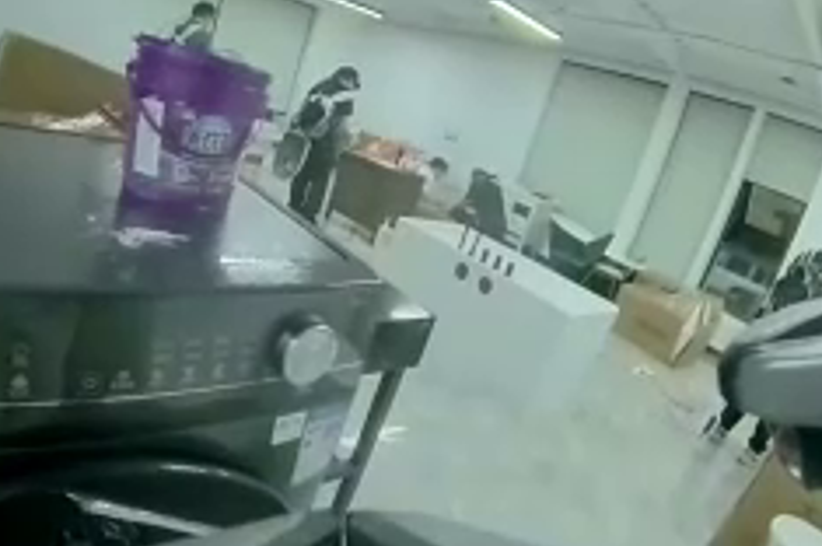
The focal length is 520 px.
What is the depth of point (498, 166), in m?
5.51
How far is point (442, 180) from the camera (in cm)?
554.6
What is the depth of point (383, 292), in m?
0.57
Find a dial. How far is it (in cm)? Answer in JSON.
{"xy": [306, 344], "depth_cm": 49.8}
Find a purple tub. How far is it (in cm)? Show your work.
Pixel: (194, 106)
Edge pixels: (131, 120), (241, 153)
Apparent size = sqrt((241 - 131)^2 + (153 - 120)^2) = 115 px
Physical size ≈ 13.4 cm
Depth = focal length * physical size / apparent size = 520 * 13.4 / 115 = 60.6 cm
